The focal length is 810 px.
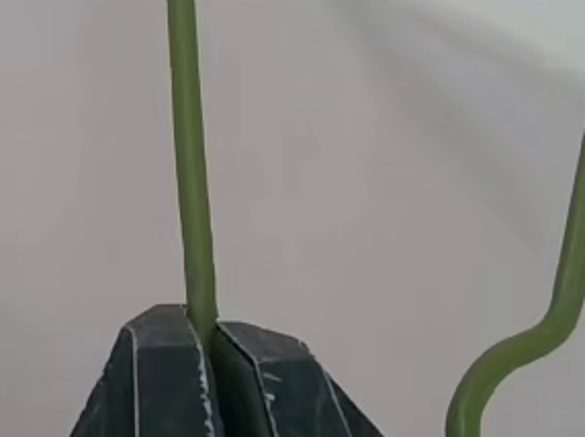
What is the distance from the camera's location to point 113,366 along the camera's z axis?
77 mm

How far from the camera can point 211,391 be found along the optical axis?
7.2 centimetres

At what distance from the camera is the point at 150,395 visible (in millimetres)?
70

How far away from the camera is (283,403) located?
0.233ft

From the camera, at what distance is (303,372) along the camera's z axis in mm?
75
